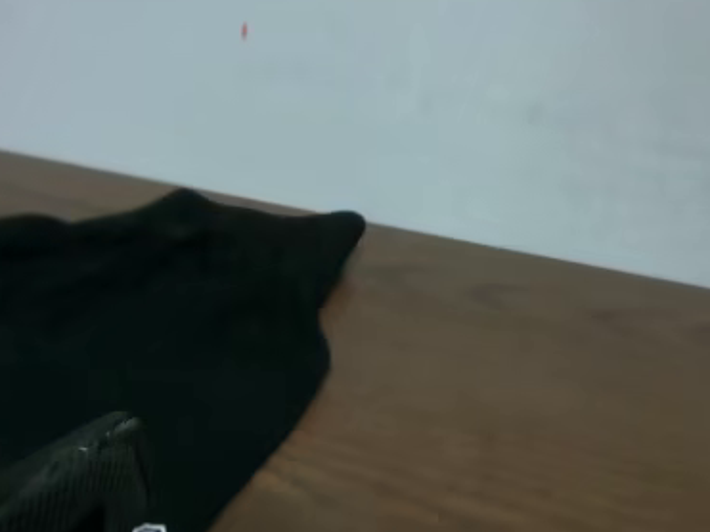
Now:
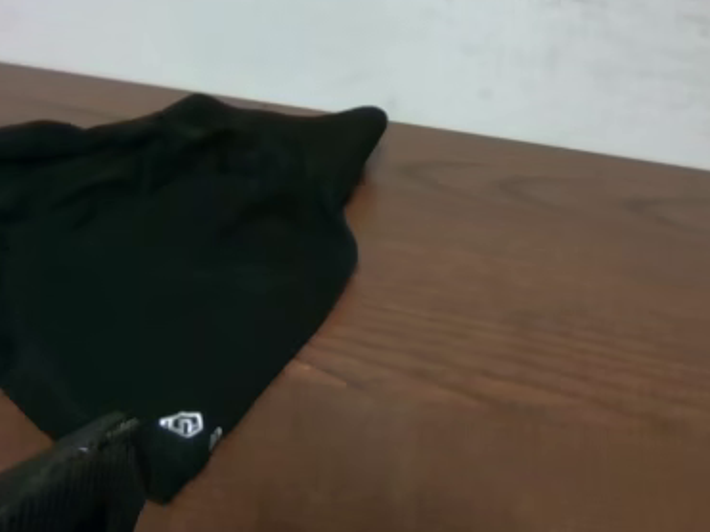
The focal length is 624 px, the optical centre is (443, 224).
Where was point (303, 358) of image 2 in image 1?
[270, 469]
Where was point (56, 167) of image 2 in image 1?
[39, 261]
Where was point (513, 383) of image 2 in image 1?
[477, 499]
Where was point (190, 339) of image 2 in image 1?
[160, 446]
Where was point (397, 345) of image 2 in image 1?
[364, 456]
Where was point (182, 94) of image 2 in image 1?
[168, 188]
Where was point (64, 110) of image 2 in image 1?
[51, 200]
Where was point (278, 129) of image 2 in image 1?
[260, 228]
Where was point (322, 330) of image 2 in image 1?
[291, 438]
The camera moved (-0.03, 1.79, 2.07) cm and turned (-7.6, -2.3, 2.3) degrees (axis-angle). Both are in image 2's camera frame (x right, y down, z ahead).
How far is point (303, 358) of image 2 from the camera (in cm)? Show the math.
Match in image 1: (270, 469)
Lens distortion: small
Corrected for the turn = (270, 469) rotated by (7.6, 2.3, -2.3) degrees = (311, 382)
Shift in y = 382 - 358 = 24 px
Pixels from centre = 382 - 224 = 158 px
Depth = (focal length * move down - pixels from centre * move ahead) / shift = (624 * 1.79 - 158 * 2.07) / 24 = (1116.96 - 327.06) / 24 = 789.9 / 24 = 32.9 cm
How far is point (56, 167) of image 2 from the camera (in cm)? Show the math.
Match in image 1: (39, 261)
Lens distortion: small
Corrected for the turn = (39, 261) rotated by (7.6, 2.3, -2.3) degrees = (74, 194)
Shift in y = 194 - 167 = 27 px
Pixels from centre = 194 - 224 = -30 px
Depth = (focal length * move down - pixels from centre * move ahead) / shift = (624 * 1.79 - (-30) * 2.07) / 27 = (1116.96 - (-62.1)) / 27 = 1179.06 / 27 = 43.7 cm
